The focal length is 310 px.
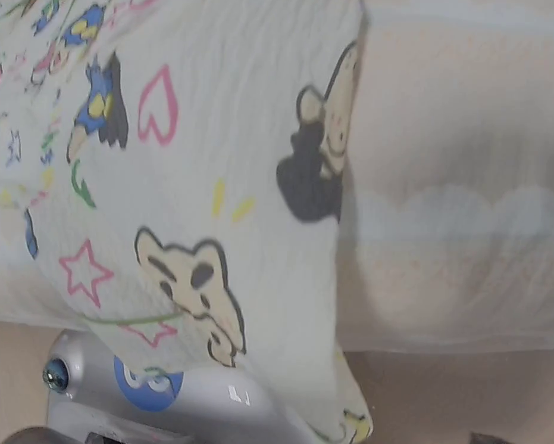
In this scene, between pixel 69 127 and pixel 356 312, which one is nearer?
pixel 356 312

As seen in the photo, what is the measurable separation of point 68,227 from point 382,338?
0.153 m

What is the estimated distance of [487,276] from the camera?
84mm

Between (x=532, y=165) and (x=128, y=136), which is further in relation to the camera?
(x=128, y=136)

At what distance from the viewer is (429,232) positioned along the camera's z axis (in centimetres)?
8.4

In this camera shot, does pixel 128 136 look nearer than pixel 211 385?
Yes

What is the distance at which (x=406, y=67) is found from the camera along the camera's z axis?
96mm

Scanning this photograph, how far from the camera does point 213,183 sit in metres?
0.104

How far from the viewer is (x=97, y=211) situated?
0.130 m

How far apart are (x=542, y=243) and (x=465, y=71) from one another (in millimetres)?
62

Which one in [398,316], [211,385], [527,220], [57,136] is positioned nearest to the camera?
[527,220]

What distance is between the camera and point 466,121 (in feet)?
0.281

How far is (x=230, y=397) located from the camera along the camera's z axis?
0.847ft

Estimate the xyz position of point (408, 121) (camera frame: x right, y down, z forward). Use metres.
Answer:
(0.040, -0.033, 0.091)

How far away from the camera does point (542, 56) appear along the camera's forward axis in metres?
0.082

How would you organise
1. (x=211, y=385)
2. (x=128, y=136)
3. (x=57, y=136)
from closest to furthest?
(x=128, y=136) → (x=57, y=136) → (x=211, y=385)

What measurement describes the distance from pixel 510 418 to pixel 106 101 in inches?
25.29

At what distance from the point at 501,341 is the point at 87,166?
202 mm

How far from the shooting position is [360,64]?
0.101 m

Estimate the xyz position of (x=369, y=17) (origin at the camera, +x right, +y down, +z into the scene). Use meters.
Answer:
(0.031, -0.078, 0.105)

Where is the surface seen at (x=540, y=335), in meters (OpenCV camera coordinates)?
(0.112, 0.043, 0.096)

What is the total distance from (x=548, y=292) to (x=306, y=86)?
0.354 feet

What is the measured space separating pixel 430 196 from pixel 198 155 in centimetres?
7.6
